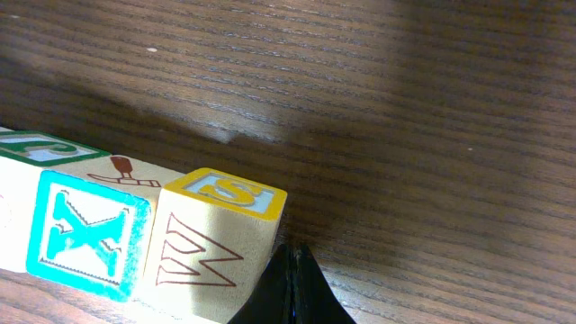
Prompt: By how much, and which way, is the snail-picture block at (219, 212) off to the side of the gripper?
Response: Left 1.6 cm.

Prompt: By how much, and which way, is the cube at (34, 151) off to the side of the gripper?
Response: Left 7.2 cm.

